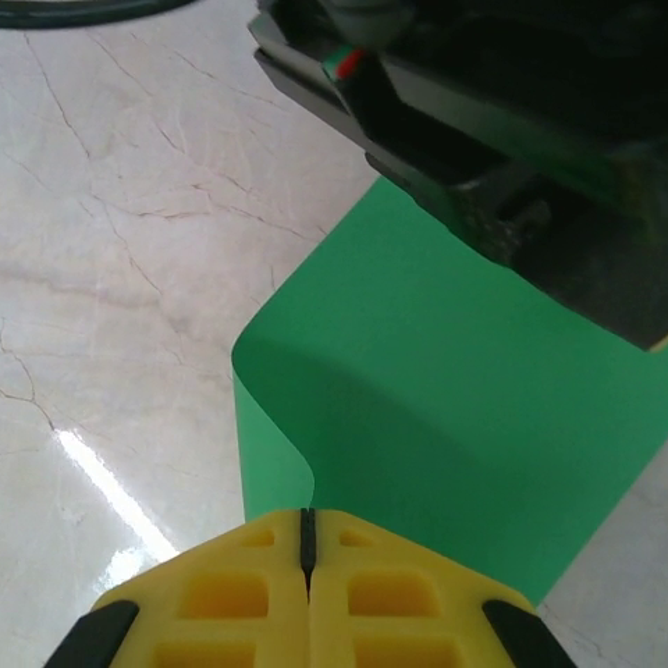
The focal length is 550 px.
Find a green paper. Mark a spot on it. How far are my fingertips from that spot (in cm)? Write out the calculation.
Where the fingertips would meet: pixel (309, 542), depth ≈ 9.3 cm
Green paper: pixel (416, 388), depth ≈ 13.8 cm
Forward = object depth - fingertip depth = 13.8 - 9.3 = 4.5 cm
Right of the fingertips ≈ 2.8 cm
Down from the fingertips ≈ -2.2 cm
Total distance = √(forward² + right² + down²) = √(4.5² + 2.8² + (-2.2)²) = 5.7 cm
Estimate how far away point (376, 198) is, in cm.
14.8
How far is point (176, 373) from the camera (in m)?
0.153
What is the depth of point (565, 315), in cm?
13.2
